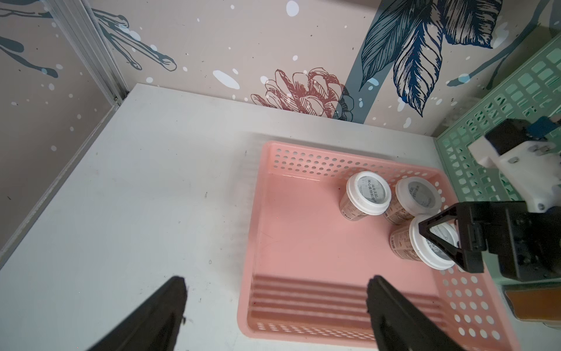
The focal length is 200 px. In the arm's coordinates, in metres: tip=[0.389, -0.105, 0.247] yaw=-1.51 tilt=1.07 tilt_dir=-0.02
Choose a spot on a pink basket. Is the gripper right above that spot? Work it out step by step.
Pink basket: at (314, 257)
Where the gripper would land: (253, 302)
Error right in the image ≈ 0.099 m
Error up in the image ≈ 0.061 m
Image right, in the arm's axes = (cos(yaw), sin(yaw)) = (cos(-1.51), sin(-1.51)) = (0.061, -0.998)
Image up, in the arm's axes = (-sin(yaw), cos(yaw)) = (0.998, 0.061)
Move = error right × image right + error up × image up = 0.099 × (0.061, -0.998) + 0.061 × (0.998, 0.061) = (0.067, -0.095) m
Target = tip + move = (0.389, -0.105) + (0.067, -0.095) = (0.456, -0.200) m
Distance to move = √(0.067² + (-0.095)²) = 0.116 m
Lined up (within 0.02 m)? 0.116 ≥ 0.02, so no
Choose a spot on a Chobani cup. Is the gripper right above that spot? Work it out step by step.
Chobani cup: at (367, 198)
Where the gripper would land: (253, 302)
Error right in the image ≈ 0.174 m
Error up in the image ≈ 0.135 m
Image right, in the arm's axes = (cos(yaw), sin(yaw)) = (cos(-1.51), sin(-1.51)) = (0.061, -0.998)
Image up, in the arm's axes = (-sin(yaw), cos(yaw)) = (0.998, 0.061)
Move = error right × image right + error up × image up = 0.174 × (0.061, -0.998) + 0.135 × (0.998, 0.061) = (0.145, -0.165) m
Target = tip + move = (0.389, -0.105) + (0.145, -0.165) = (0.534, -0.270) m
Distance to move = √(0.145² + (-0.165)²) = 0.220 m
Lined up (within 0.02 m)? 0.220 ≥ 0.02, so no
